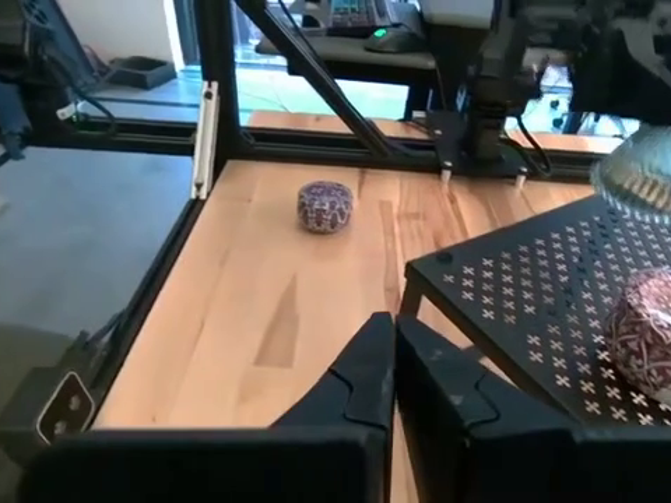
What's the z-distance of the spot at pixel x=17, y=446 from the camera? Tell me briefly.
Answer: 10.9 in.
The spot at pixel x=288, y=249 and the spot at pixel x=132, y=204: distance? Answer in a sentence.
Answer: My estimate is 72.3 in.
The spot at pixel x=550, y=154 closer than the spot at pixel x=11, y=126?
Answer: yep
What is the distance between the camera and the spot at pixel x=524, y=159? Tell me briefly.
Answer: 25.5 in from the camera.
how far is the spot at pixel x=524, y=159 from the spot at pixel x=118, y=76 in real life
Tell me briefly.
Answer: Around 131.1 in, point to point.
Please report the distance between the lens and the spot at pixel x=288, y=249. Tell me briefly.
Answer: About 19.4 in from the camera.
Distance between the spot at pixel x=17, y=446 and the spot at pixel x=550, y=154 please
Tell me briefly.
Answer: Roughly 27.1 in in a straight line.
